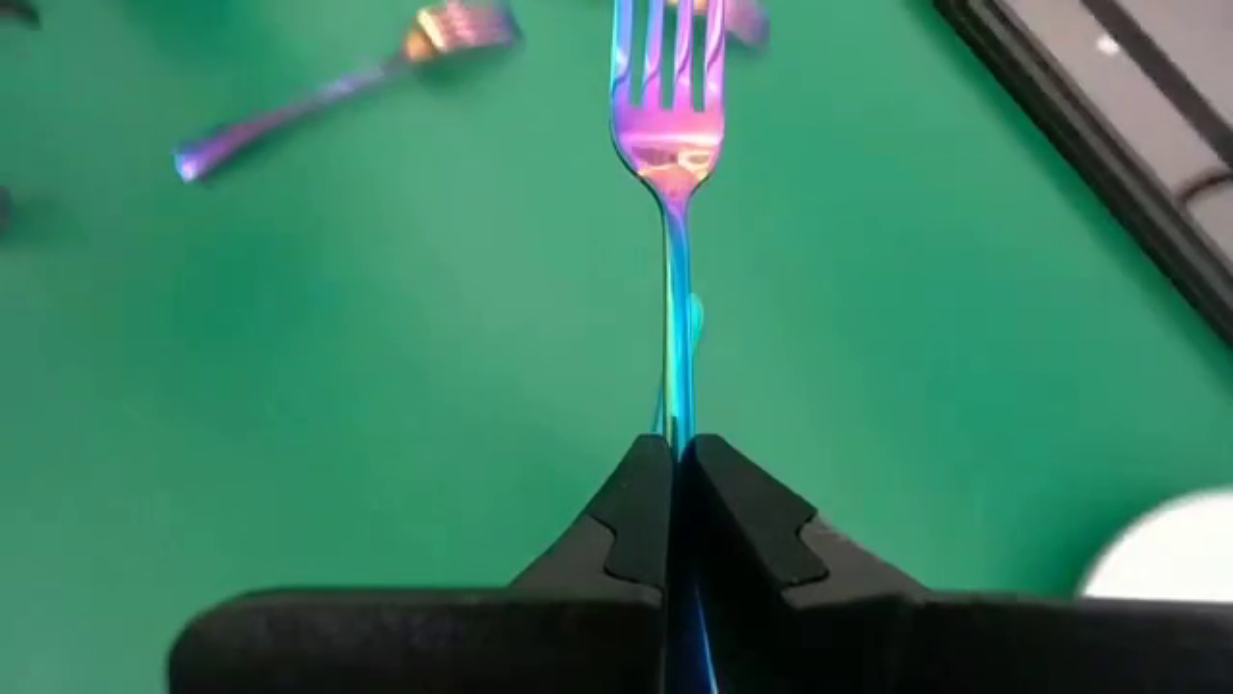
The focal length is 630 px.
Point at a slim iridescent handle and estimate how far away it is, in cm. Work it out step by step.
Position in the image: (203, 155)
Edge pixels: (176, 168), (400, 56)
Span in the image = √((400 - 176)² + (168 - 56)²) = 250 px
Real span ≈ 13.4 cm
Distance = focal length × real span / span in the image = 630 × 13.4 / 250 = 33.8 cm
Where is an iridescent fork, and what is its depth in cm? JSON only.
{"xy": [451, 31], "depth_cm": 34.0}
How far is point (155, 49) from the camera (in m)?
0.340
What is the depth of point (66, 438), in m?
0.303
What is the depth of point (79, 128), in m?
0.330
